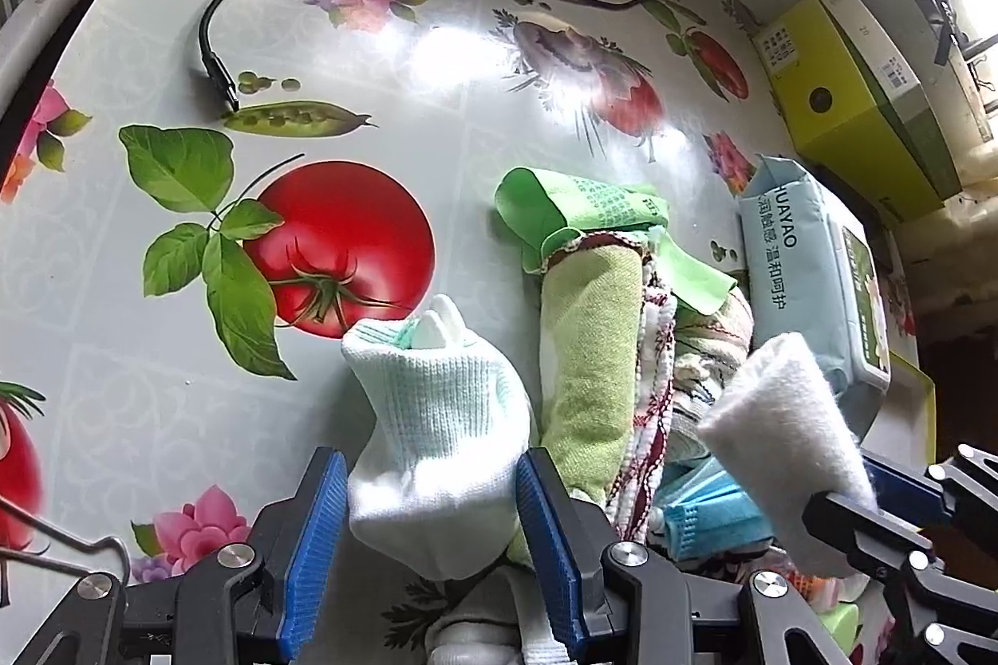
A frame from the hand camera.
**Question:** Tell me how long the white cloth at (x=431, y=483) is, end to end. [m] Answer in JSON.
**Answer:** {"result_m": 0.083}

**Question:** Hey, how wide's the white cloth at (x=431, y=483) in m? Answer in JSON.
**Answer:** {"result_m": 0.045}

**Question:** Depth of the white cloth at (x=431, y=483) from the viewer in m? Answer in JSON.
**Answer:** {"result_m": 0.118}

